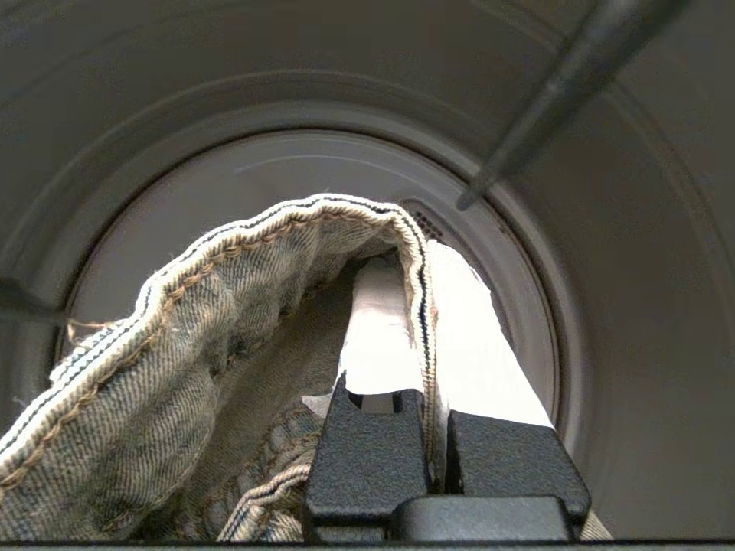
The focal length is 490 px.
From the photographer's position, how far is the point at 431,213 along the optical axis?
2.065 ft

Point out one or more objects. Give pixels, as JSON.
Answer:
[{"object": "grey drum", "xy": [646, 307]}]

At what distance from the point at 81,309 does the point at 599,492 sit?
0.66m

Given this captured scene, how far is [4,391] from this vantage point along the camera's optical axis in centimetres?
55.1

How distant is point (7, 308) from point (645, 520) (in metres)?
0.71

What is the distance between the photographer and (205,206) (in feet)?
2.10

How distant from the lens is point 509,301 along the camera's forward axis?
0.63 meters

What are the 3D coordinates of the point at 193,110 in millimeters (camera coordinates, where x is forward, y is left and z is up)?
(585, 206, 195)

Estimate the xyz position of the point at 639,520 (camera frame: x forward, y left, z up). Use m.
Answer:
(0.497, -0.278, -0.251)

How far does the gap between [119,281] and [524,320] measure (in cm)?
51.7

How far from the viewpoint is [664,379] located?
18.84 inches

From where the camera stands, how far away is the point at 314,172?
2.118 ft

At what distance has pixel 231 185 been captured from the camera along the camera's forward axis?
25.35 inches

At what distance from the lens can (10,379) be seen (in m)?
0.56
